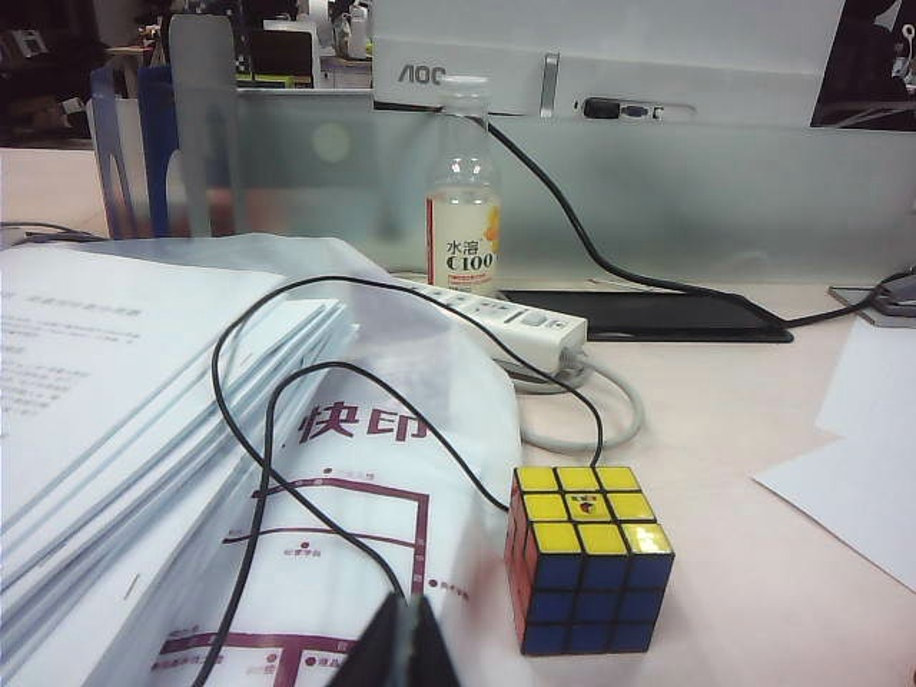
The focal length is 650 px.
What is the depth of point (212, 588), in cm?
26.5
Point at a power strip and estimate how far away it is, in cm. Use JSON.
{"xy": [538, 335], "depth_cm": 46.9}
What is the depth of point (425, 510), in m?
0.325
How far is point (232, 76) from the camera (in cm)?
56.7
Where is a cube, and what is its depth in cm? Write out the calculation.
Pixel: (590, 557)
Edge pixels: (589, 467), (589, 653)
Size in the image = 653 - 467 = 186 px
True size: about 7.9 cm
Distance = focal length * true size / size in the image = 650 * 7.9 / 186 = 27.6 cm
